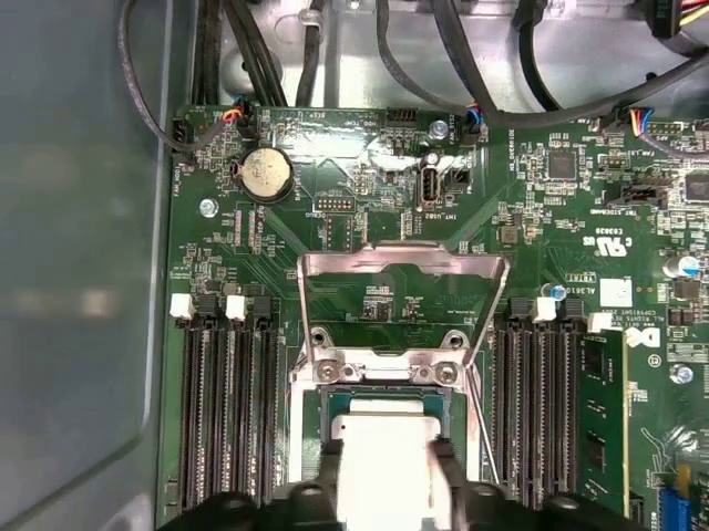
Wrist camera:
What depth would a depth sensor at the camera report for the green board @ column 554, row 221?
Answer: 18.1 centimetres
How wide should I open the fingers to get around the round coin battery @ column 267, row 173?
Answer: 2.1 centimetres
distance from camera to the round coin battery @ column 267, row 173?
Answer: 17.5 centimetres
